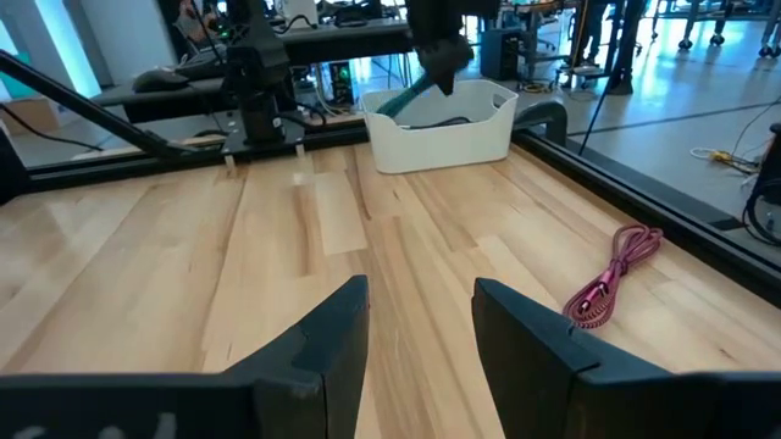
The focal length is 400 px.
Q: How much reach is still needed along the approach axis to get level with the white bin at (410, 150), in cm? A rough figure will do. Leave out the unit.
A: 40
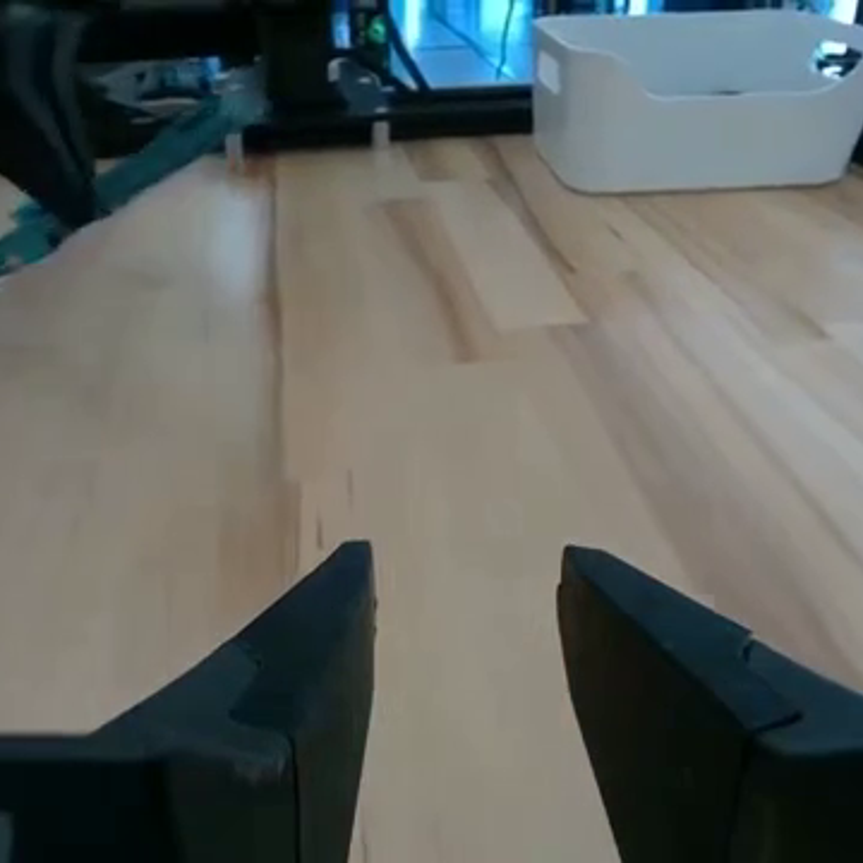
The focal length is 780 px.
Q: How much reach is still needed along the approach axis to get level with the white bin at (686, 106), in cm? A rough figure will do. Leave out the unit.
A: 39
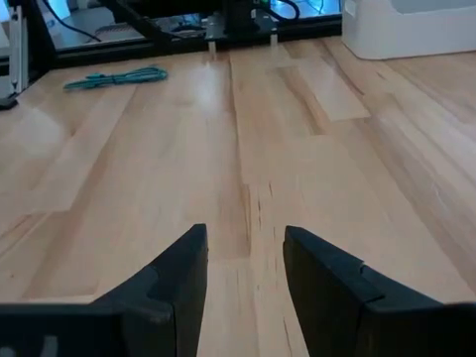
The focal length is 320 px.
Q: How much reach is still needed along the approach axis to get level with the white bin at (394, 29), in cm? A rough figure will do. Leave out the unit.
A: 36
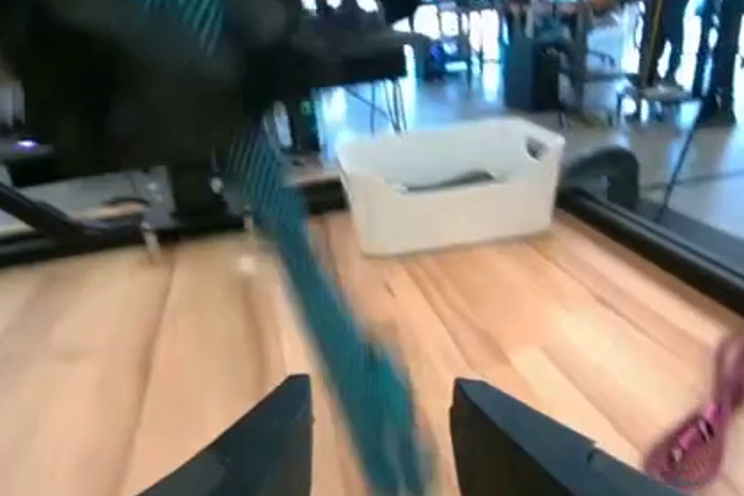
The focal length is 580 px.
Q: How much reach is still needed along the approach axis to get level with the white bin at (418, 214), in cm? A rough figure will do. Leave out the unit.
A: 40
